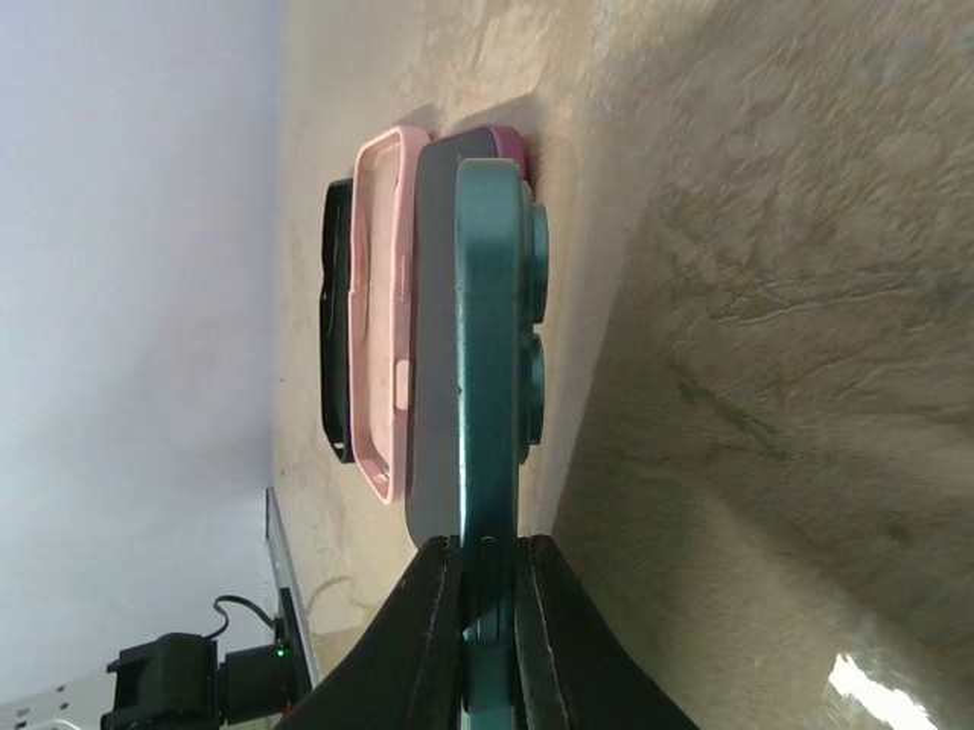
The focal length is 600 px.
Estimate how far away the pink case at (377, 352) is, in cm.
26.4
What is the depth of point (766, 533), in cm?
9.3
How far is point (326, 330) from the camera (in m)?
0.367
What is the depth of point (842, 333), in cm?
8.1
